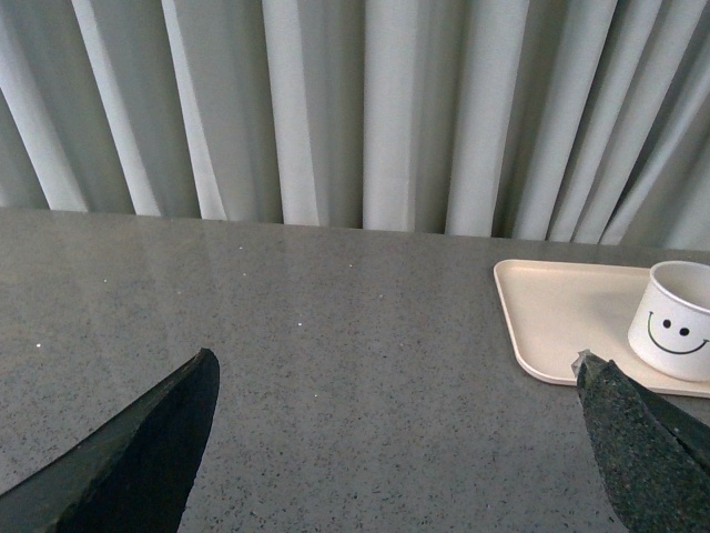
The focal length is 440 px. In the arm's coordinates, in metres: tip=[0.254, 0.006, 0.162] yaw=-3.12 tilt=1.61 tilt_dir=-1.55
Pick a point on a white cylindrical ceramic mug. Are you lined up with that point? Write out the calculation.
White cylindrical ceramic mug: pixel (669, 332)
Going straight down, the gripper lands: below the image
Offset right in the image ~ 0.297 m
Offset up in the image ~ 0.262 m
Image right, in the arm's axes = (cos(yaw), sin(yaw)) = (cos(-3.12), sin(-3.12)) = (-1.000, -0.022)
Image up, in the arm's axes = (-sin(yaw), cos(yaw)) = (0.022, -1.000)
Move = offset right * image right + offset up * image up = 0.297 * (-1.000, -0.022) + 0.262 * (0.022, -1.000) = (-0.291, -0.269) m
Target = tip + move = (0.254, 0.006) + (-0.291, -0.269) = (-0.037, -0.263) m
Distance to move = sqrt((-0.291)**2 + (-0.269)**2) = 0.396 m
Lined up (within 0.02 m)? 0.396 >= 0.02, so no
